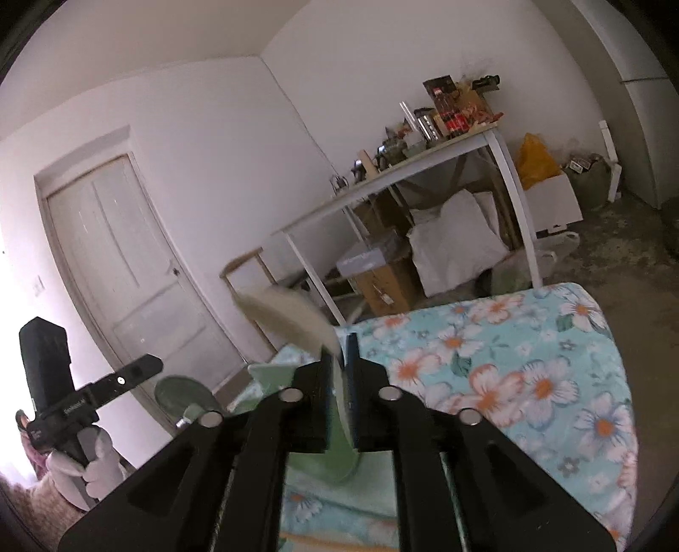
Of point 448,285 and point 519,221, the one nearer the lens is point 519,221.
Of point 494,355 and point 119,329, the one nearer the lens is point 494,355.
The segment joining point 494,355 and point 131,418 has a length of 1862 mm.
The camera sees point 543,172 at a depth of 1097 mm.
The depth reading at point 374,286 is 1411 mm.
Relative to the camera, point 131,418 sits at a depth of 1089 mm.
